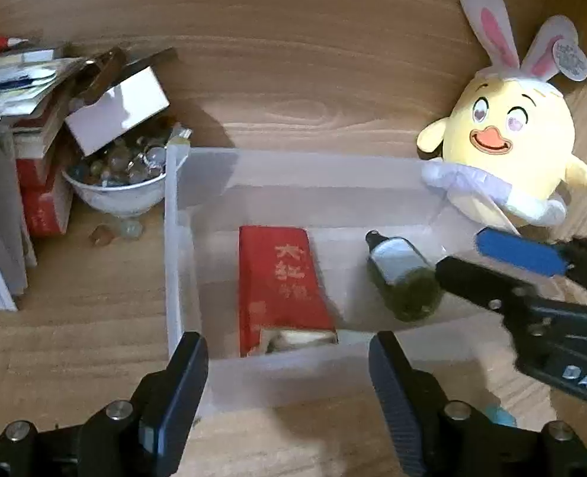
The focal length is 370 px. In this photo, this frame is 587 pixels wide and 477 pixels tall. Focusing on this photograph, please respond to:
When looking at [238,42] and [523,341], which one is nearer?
[523,341]

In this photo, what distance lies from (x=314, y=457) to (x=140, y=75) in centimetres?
26.8

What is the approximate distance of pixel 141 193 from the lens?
0.801ft

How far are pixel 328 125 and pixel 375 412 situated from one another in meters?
0.290

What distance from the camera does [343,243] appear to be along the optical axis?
31.3cm

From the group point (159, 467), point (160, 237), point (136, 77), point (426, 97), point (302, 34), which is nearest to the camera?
point (159, 467)

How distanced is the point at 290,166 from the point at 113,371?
7.28 inches

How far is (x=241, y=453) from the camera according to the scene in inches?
6.80

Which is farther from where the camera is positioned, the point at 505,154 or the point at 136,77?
the point at 505,154

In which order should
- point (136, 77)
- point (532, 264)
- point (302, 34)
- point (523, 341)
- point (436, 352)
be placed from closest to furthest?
point (523, 341) → point (532, 264) → point (436, 352) → point (136, 77) → point (302, 34)

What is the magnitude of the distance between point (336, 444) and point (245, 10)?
33.3 centimetres

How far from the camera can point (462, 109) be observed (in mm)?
355

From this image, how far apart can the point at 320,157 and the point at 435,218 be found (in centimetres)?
15.4

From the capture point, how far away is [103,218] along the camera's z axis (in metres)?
0.274

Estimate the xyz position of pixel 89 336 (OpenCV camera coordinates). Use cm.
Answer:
(-13.1, 6.3, 20.1)

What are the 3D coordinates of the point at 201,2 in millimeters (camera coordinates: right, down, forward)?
(-76, -198, 250)

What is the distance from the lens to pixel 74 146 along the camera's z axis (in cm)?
23.1

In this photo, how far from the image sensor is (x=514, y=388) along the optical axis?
9.09 inches

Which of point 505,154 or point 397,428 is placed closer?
point 397,428

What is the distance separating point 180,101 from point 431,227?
27.3 cm

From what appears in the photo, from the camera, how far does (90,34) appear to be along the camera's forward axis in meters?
0.232

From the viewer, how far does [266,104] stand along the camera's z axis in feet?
1.114

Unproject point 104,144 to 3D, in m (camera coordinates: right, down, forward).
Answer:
(-0.136, -0.068, 0.231)
